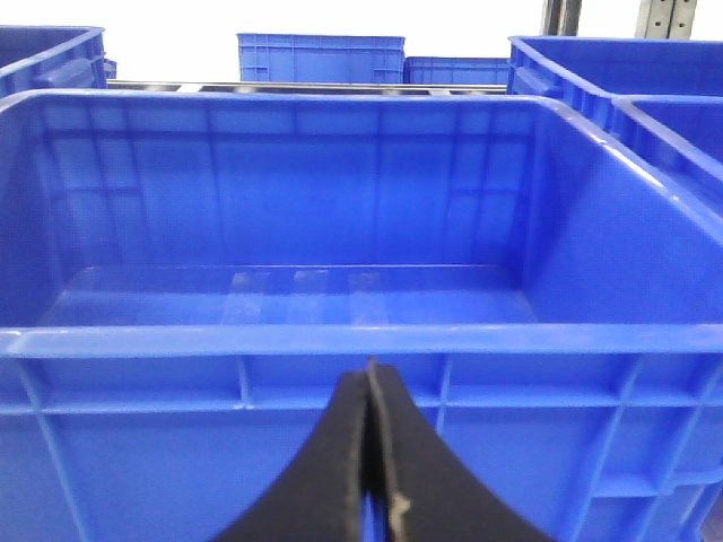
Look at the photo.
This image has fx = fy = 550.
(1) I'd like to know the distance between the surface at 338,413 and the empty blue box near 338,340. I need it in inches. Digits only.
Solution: 3.2
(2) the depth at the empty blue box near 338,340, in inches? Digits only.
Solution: 6.8
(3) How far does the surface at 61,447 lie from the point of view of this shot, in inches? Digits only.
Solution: 7.6
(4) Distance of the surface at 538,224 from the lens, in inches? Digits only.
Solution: 17.7
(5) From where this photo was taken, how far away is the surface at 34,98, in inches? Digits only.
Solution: 16.1
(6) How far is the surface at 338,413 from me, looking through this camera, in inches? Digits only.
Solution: 3.7
